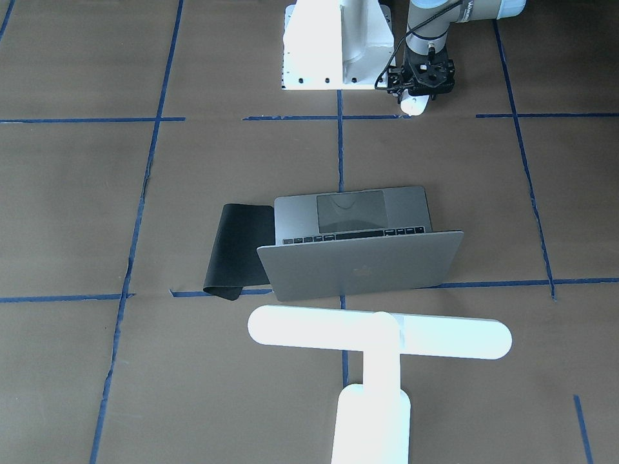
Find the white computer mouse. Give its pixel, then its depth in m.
(414, 106), 0.995 m
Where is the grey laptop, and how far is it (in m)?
(329, 246), 0.651 m
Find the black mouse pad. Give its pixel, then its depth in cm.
(235, 263), 83.9 cm
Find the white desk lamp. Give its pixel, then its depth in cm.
(372, 423), 42.3 cm
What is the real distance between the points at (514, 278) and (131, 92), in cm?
92.4
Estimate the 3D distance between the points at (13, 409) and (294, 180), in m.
0.617
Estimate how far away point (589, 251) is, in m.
0.885
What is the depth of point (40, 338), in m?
0.777
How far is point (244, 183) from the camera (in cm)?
91.9
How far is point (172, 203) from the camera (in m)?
0.889
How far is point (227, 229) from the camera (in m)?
0.851
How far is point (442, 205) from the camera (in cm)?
91.9
